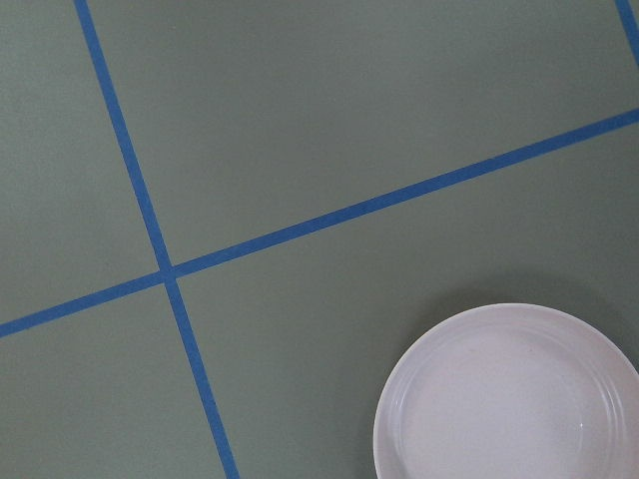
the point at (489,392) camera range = 0.351 metres
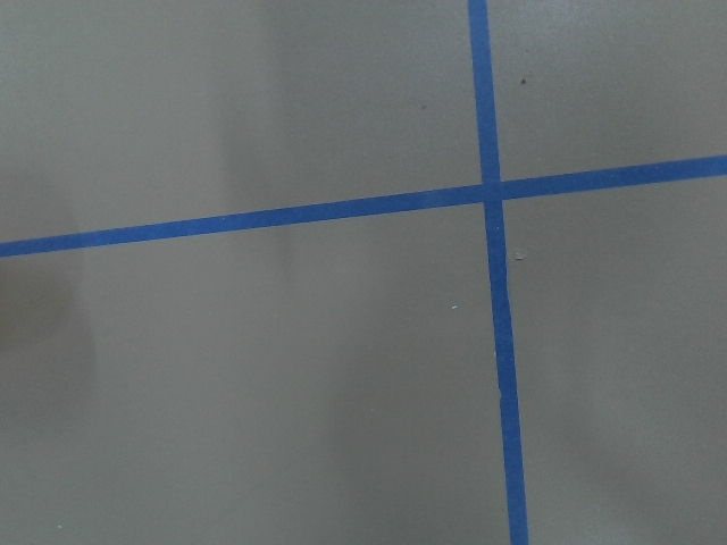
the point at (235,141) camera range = 0.324 metres
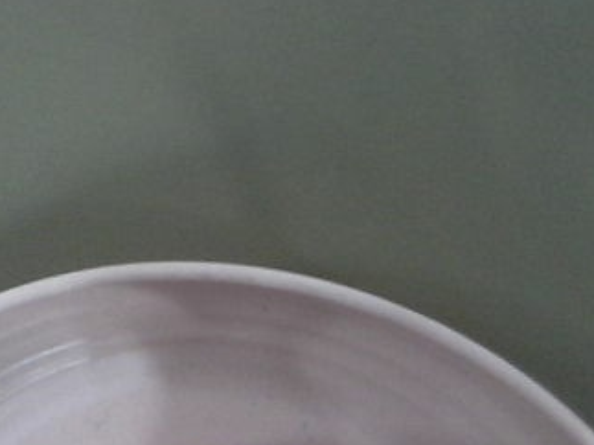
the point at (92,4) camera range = 0.172 metres
